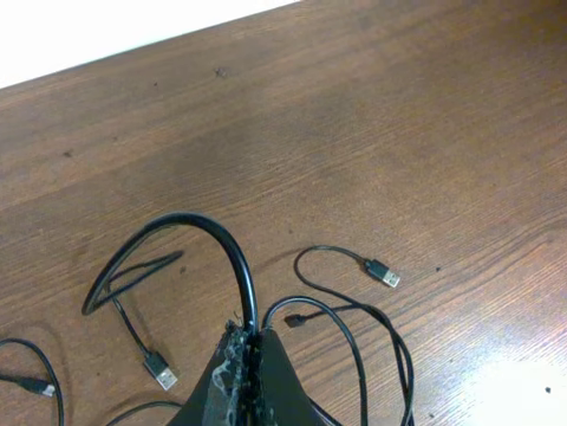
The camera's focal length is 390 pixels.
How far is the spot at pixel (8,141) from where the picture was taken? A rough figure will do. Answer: Looks like 0.37 meters.
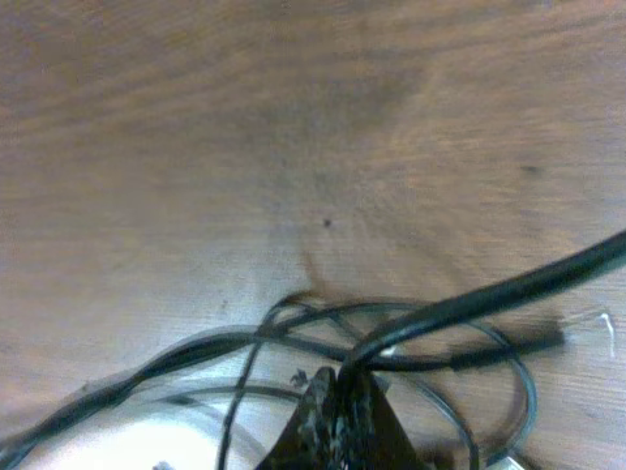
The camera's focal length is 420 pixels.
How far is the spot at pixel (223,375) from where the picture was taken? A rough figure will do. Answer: Looks like 0.22 meters.
